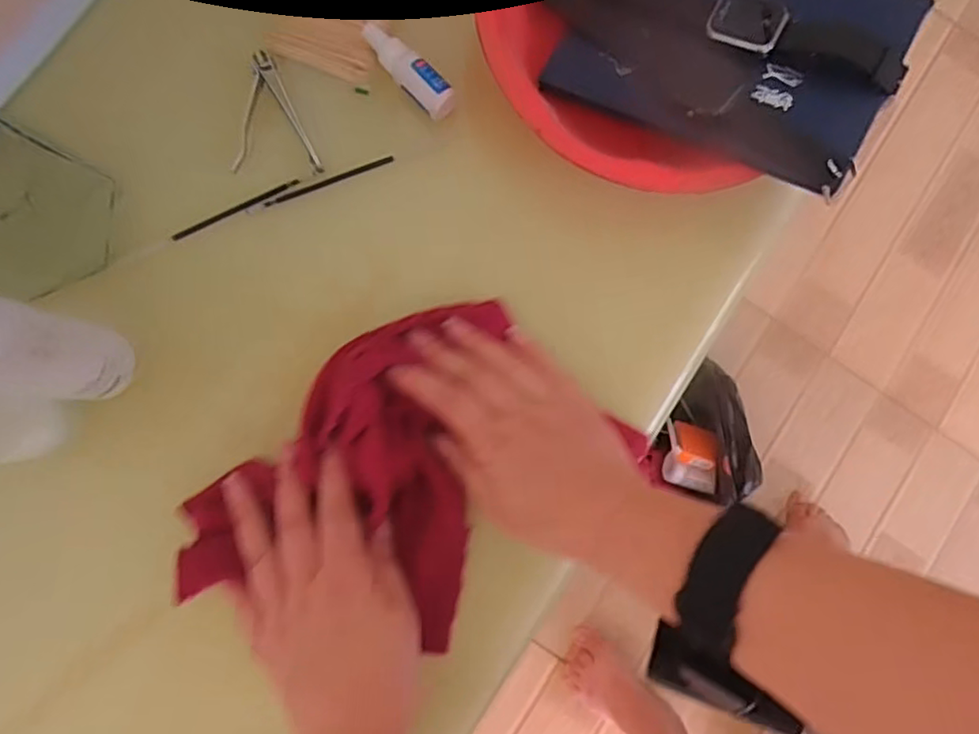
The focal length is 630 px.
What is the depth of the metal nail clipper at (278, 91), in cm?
36.4
